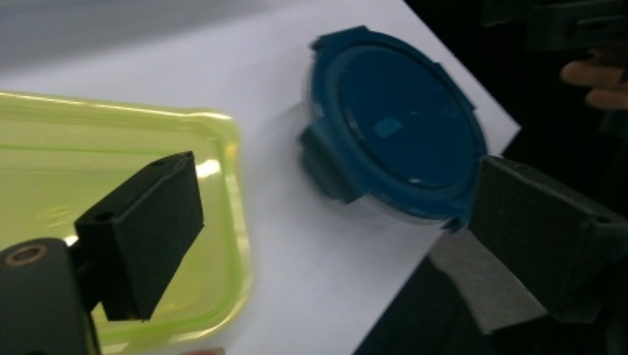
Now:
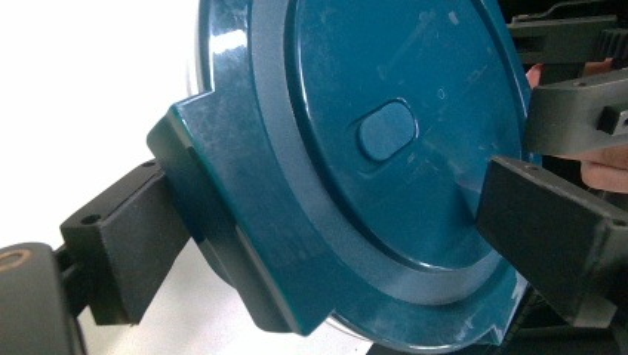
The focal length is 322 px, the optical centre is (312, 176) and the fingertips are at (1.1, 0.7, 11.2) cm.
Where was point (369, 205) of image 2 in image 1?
[382, 154]
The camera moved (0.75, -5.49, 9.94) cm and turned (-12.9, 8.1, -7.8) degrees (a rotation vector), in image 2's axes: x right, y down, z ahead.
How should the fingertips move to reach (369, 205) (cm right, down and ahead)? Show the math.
Same point in image 1: (382, 154)
Lens distortion: small
Corrected for the turn = (382, 154) rotated by (12.9, -8.1, 7.8) degrees = (345, 87)
Shift in y = 87 - 205 = -118 px
Pixels from centre = 87 - 176 = -89 px
Depth = (focal length · move down - pixels from centre · move ahead) / shift = (322 · (-5.49) - (-89) · 9.94) / (-118) = (-1767.78 - (-884.66)) / (-118) = -883.12 / (-118) = 7.5 cm
Right of the camera = (x - centre x) · depth / focal length = (369 - 312) · 7.5 / 322 = 1.3 cm
Down from the camera = (y - centre y) · depth / focal length = (205 - 176) · 7.5 / 322 = 0.7 cm
Offset = (right, down, depth) - fingertips = (1.3, 0.7, 7.5) - (1.1, 0.7, 11.2) = (0.2, 0.0, -3.7) cm
Would closing now pinch that exact spot? maybe
